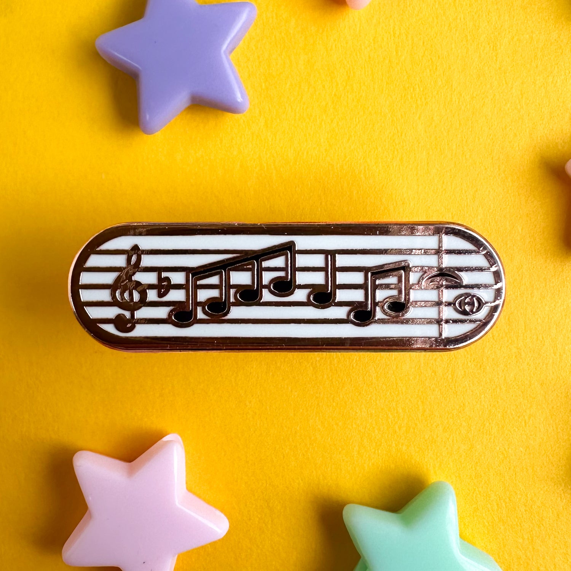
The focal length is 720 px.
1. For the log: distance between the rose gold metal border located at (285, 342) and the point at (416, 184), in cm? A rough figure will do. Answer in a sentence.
The point at (416, 184) lies at a distance from the rose gold metal border located at (285, 342) of about 2 centimetres.
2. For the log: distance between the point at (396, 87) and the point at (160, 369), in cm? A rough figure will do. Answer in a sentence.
The point at (160, 369) lies at a distance from the point at (396, 87) of about 4 centimetres.
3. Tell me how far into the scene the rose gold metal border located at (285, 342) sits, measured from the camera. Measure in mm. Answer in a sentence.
The z-distance from the camera to the rose gold metal border located at (285, 342) is 63 millimetres.
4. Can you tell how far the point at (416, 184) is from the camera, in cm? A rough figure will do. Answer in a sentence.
The range from the camera to the point at (416, 184) is 7 centimetres.
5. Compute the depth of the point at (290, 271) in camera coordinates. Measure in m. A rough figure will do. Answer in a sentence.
The distance from the camera to the point at (290, 271) is 0.06 metres.
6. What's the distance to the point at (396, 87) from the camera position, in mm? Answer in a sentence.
The range from the camera to the point at (396, 87) is 72 millimetres.
